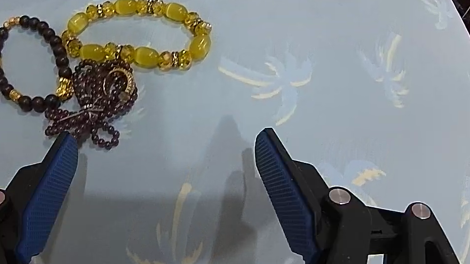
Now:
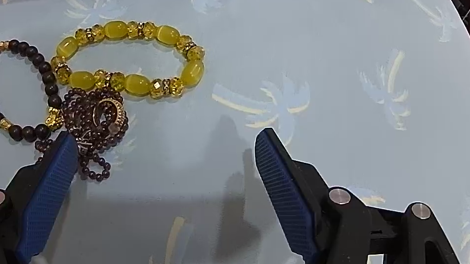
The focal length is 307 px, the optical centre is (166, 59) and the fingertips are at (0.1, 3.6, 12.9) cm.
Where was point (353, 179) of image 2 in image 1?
[354, 151]
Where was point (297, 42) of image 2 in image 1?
[299, 21]
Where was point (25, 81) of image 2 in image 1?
[35, 54]
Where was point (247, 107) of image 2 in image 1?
[252, 79]
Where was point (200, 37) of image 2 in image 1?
[207, 14]
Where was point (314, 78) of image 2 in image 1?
[316, 54]
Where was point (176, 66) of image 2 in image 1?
[184, 41]
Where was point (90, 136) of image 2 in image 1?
[101, 104]
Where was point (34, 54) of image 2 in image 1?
[45, 29]
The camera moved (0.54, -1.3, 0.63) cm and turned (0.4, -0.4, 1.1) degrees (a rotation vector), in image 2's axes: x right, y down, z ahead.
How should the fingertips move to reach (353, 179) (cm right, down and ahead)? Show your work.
Same point in image 1: (354, 151)
Lens distortion: too large to triangulate
Estimated depth: about 12.1 cm
Right of the camera: about 9.1 cm
Down from the camera: about 5.9 cm
From the fingertips = (right, down, depth) - fingertips = (9.1, 5.9, 12.1) - (0.1, 3.6, 12.9) = (9.0, 2.3, -0.8) cm
Between the fingers? no
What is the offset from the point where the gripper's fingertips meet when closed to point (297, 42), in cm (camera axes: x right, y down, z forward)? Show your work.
Same point in image 1: (299, 21)
Lens distortion: large, but it has little effect on this depth
With the camera's turn undone = (299, 21) rotated by (-0.4, 0.4, -1.1) degrees = (301, 20)
Shift in y = 20 - 42 = -22 px
Pixels from centre = 20 - 59 = -39 px
Depth = (focal length * move down - pixels from centre * move ahead) / shift = (307 * (-1.3) - (-39) * 0.63) / (-22) = (-399.1 - (-24.57)) / (-22) = -374.53 / (-22) = 17.0 cm
Right of the camera: about 7.8 cm
Down from the camera: about -1.0 cm
From the fingertips = (right, down, depth) - fingertips = (7.8, -1.0, 17.0) - (0.1, 3.6, 12.9) = (7.7, -4.6, 4.1) cm
Between the fingers? no
